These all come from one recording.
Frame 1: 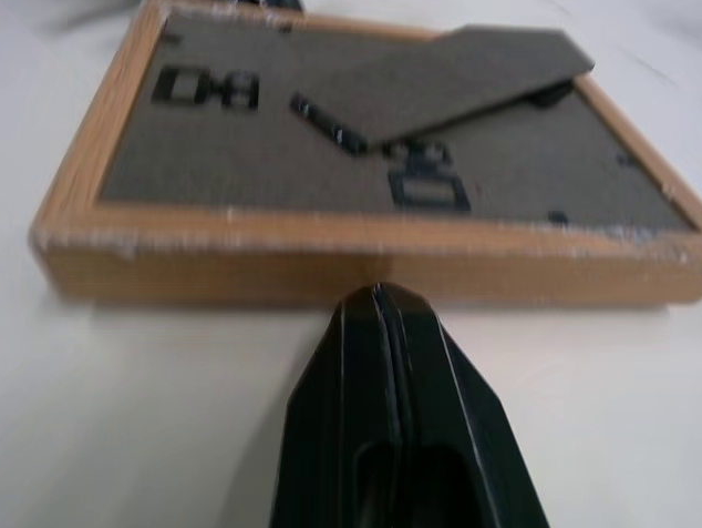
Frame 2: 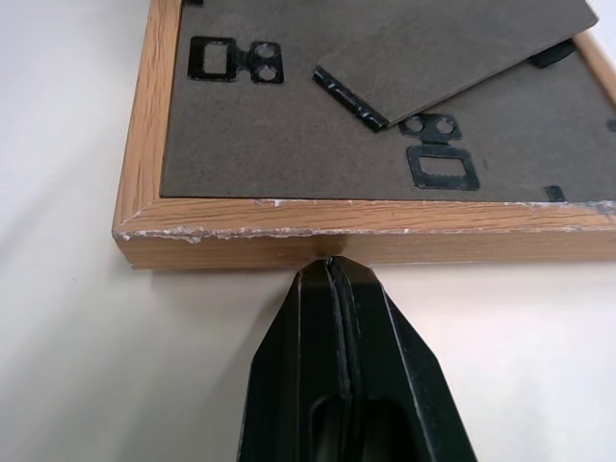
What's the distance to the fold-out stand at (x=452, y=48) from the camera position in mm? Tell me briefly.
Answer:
129 millimeters from the camera.
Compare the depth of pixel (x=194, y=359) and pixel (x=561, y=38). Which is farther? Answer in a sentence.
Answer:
Pixel (x=561, y=38) is further away.
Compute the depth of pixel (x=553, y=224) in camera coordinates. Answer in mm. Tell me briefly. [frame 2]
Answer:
Roughly 101 millimeters.
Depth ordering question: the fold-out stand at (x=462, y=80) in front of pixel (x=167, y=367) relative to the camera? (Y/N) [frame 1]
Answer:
N
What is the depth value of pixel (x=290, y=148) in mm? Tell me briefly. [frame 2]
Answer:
Looks like 100 millimeters.
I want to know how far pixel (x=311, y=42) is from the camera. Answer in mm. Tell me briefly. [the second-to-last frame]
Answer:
Somewhere near 162 millimeters.
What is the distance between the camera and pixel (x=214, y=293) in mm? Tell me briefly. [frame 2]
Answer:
Estimated at 102 millimeters.
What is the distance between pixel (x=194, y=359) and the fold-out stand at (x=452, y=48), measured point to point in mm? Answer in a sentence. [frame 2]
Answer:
That's roughly 128 millimeters.
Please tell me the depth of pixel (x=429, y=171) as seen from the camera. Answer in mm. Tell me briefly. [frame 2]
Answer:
Around 105 millimeters.
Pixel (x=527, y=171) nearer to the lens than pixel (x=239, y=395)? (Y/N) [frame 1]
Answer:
N
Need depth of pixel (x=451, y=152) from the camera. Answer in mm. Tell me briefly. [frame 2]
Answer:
About 111 millimeters.
